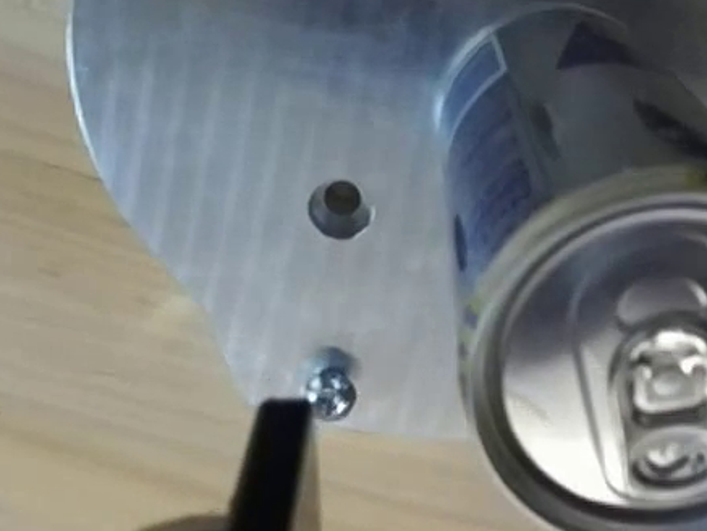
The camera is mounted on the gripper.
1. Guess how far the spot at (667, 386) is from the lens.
Approx. 14.6 cm.
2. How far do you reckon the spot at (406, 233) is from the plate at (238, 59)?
Approx. 5.6 cm.
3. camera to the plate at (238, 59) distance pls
Approx. 26.9 cm.
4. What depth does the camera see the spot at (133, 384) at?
Approx. 32.1 cm.
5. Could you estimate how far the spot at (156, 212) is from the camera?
Approx. 28.3 cm.
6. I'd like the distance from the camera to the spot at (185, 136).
Approx. 27.6 cm.
